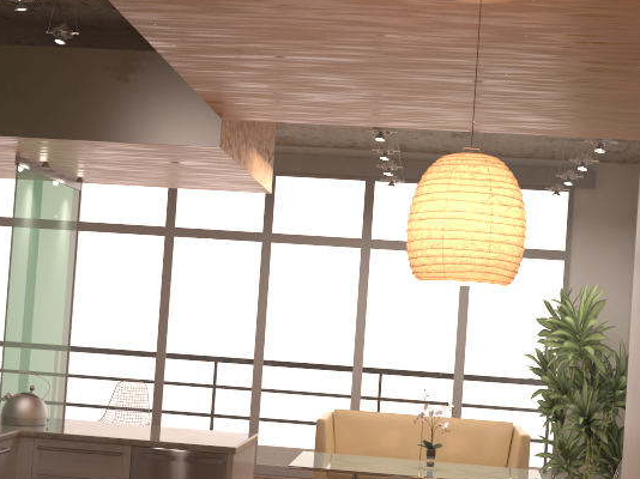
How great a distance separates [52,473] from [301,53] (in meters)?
2.67

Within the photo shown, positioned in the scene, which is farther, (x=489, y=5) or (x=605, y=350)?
(x=605, y=350)

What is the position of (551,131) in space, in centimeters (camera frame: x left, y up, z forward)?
(-134, 62, 615)

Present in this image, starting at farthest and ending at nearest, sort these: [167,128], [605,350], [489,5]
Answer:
[605,350], [167,128], [489,5]

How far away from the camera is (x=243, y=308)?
1084 centimetres

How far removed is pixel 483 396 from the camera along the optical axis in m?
10.5

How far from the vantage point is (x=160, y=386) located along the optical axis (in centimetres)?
1085

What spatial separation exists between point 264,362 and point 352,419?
1.66 meters

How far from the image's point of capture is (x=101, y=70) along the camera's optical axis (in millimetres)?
6603

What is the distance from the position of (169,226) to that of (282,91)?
5.58 metres

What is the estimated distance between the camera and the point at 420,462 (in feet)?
26.8

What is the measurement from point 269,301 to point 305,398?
106 centimetres

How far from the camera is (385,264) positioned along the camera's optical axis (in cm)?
1073

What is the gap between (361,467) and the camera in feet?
25.1

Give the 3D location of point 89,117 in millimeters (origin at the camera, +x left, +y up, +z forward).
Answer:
(1422, 747, 6584)

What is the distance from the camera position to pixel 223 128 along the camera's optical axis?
6.56 metres

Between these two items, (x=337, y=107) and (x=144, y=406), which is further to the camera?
(x=144, y=406)

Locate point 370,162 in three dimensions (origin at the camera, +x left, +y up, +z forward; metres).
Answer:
(-0.52, 0.78, 10.80)

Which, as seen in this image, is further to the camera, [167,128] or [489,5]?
[167,128]

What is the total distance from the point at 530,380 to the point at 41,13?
609 cm

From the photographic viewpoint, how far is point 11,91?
6648 millimetres

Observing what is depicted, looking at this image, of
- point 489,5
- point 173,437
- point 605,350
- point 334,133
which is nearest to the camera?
point 489,5

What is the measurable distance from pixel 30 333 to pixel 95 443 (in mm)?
2384
